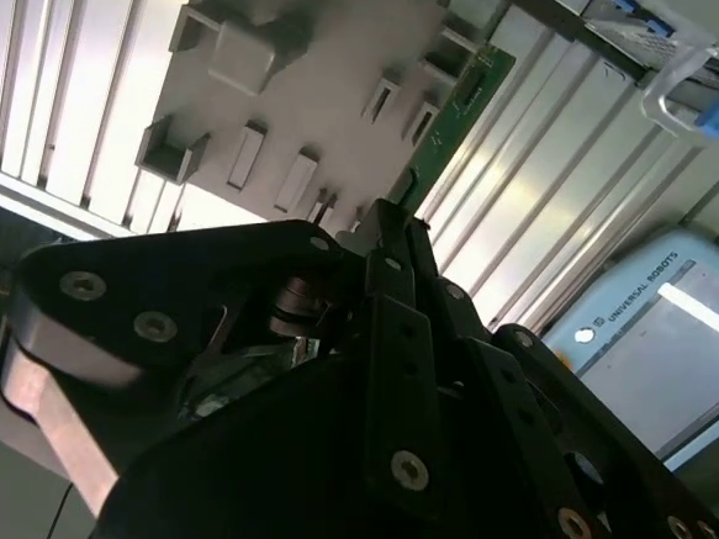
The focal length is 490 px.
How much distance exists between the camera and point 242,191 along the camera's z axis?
0.421 m

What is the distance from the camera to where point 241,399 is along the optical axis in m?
0.074

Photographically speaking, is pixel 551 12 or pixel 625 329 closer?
pixel 551 12

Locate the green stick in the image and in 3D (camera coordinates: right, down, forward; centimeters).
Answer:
(453, 121), at (3.2, -5.1, 16.5)

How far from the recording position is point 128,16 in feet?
1.184

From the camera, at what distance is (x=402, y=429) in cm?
7.2

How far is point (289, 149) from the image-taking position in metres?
0.399

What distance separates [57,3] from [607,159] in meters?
0.446

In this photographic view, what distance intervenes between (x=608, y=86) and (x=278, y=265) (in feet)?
1.194

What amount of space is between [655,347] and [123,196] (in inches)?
20.20

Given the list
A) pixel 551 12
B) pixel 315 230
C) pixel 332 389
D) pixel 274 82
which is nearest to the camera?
pixel 332 389

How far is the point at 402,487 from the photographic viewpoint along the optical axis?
0.207 ft

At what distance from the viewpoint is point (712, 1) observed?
0.631 feet

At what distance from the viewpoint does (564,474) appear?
0.076m

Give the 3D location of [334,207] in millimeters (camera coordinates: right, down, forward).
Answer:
(-22, -54, 425)

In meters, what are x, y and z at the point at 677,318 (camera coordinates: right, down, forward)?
(0.291, 0.045, 0.441)

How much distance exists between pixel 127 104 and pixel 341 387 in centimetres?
39.5

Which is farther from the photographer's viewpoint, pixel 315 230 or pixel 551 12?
pixel 551 12
